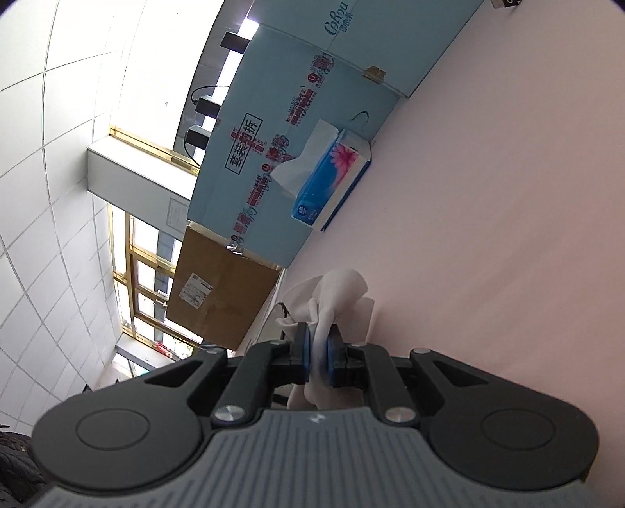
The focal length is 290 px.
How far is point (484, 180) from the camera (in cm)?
14.1
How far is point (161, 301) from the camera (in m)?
4.02
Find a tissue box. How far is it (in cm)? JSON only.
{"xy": [341, 166], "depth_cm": 42.0}
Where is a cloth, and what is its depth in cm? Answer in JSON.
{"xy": [335, 297], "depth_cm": 14.0}
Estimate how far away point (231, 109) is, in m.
0.49
